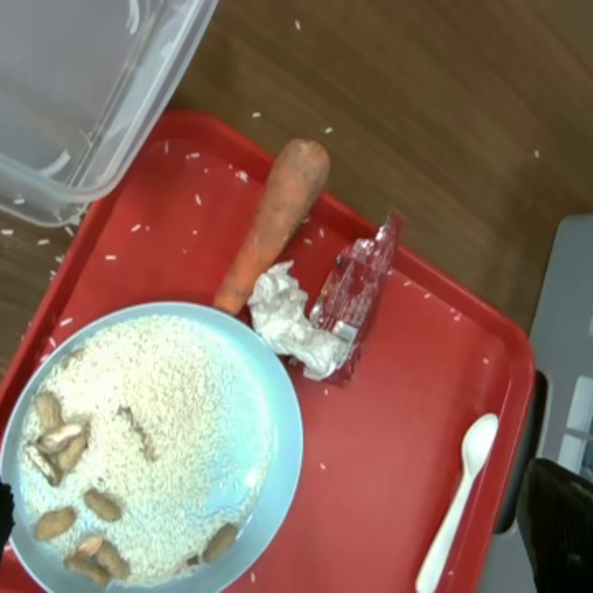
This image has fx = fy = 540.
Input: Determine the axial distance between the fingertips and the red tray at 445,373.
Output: around 30.5 cm
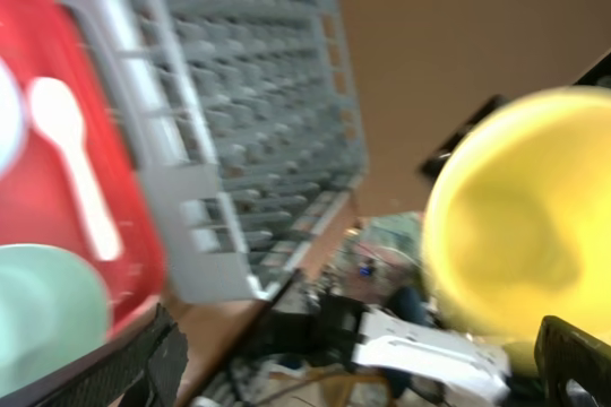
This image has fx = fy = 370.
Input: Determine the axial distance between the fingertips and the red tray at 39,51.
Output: around 24.7 cm
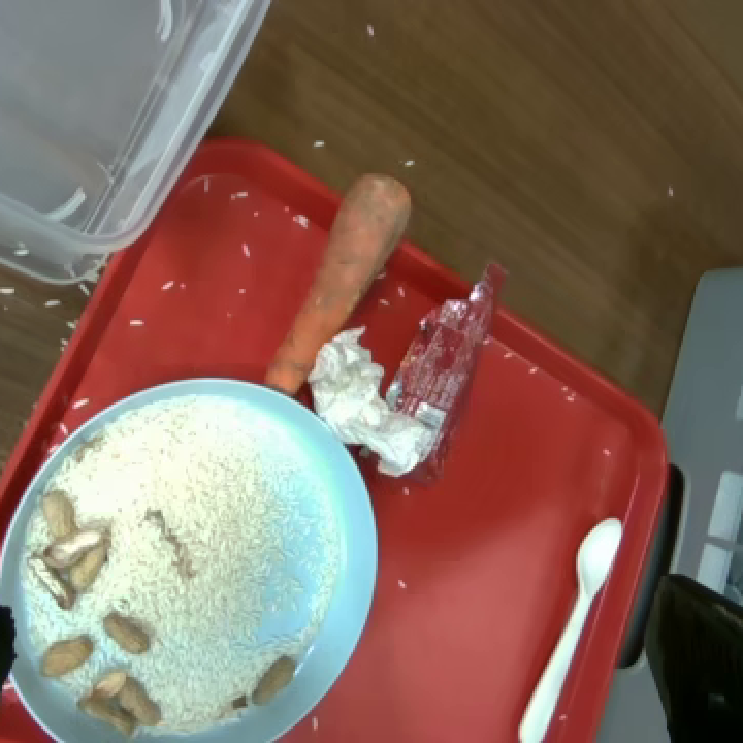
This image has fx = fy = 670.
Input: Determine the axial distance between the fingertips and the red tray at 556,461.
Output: around 30.7 cm
